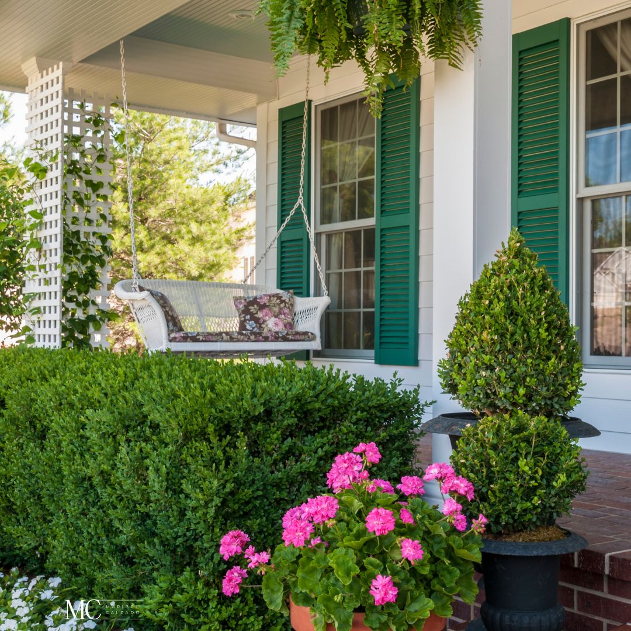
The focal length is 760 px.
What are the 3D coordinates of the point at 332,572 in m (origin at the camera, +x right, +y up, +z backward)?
(0.04, -0.59, -1.74)

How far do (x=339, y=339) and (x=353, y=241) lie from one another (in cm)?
73

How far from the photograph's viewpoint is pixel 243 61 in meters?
5.89

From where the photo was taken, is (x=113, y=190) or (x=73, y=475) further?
(x=113, y=190)

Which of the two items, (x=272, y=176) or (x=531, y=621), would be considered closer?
(x=531, y=621)

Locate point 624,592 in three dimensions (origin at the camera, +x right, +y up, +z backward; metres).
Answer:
(0.83, -0.75, -2.04)

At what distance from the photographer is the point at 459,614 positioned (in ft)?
7.68

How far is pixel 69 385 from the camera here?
2.62 metres

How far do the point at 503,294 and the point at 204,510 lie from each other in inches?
39.9

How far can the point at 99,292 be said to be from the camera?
568cm

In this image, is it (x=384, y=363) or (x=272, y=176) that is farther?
(x=272, y=176)

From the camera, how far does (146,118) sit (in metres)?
14.4

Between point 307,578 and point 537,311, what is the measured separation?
955 mm

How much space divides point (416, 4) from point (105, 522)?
1862mm

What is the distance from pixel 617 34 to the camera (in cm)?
396

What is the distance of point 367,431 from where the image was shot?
2.31m

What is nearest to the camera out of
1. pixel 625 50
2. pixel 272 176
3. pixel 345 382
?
pixel 345 382

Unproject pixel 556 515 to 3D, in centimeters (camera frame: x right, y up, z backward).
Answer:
(63, -52, -198)

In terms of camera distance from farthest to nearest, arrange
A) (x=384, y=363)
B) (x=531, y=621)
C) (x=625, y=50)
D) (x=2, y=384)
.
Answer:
(x=384, y=363) → (x=625, y=50) → (x=2, y=384) → (x=531, y=621)

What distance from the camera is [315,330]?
511 cm

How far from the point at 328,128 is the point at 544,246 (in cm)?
223

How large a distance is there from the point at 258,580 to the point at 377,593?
54 centimetres

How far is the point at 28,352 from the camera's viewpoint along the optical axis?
393 centimetres
